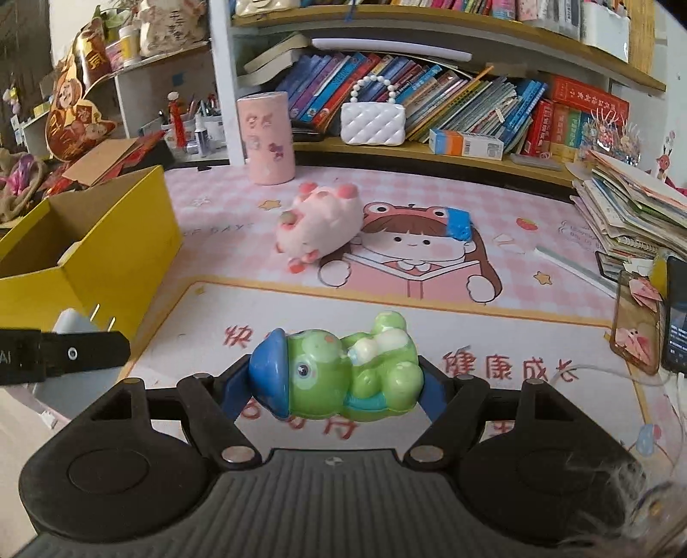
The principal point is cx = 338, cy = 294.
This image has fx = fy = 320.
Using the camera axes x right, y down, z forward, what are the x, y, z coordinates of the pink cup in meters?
(-0.113, -0.287, 0.474)

